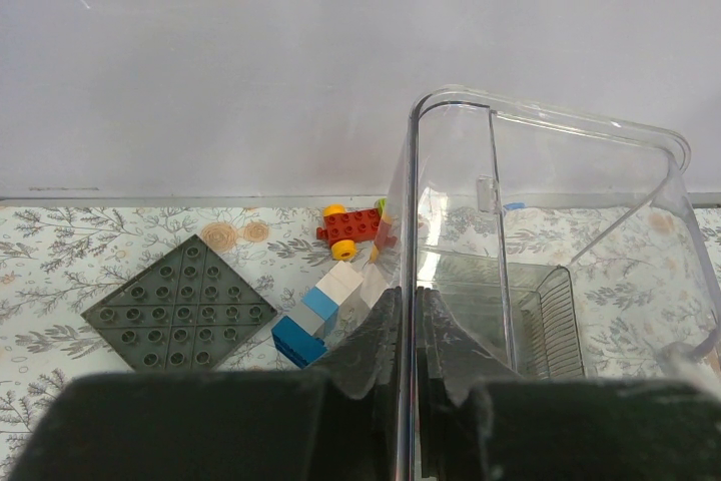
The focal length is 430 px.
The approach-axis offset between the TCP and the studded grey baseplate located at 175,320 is 13.5 centimetres.
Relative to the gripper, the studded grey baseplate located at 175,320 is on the left.
